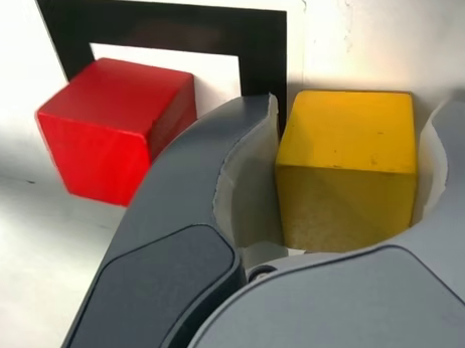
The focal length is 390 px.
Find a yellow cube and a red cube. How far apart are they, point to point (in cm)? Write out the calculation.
Yellow cube: pixel (346, 159), depth ~ 11.1 cm
Red cube: pixel (107, 125), depth ~ 12.5 cm
Difference in the image plane ~ 7.5 cm
Depth difference = 12.5 - 11.1 = 1.4 cm
Straight-line distance = sqrt(difference in the image plane**2 + depth difference**2) = sqrt(7.5**2 + 1.4**2) = 7.6 cm
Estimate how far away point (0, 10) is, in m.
0.15
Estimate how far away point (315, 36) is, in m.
0.13
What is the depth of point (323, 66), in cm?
13.9
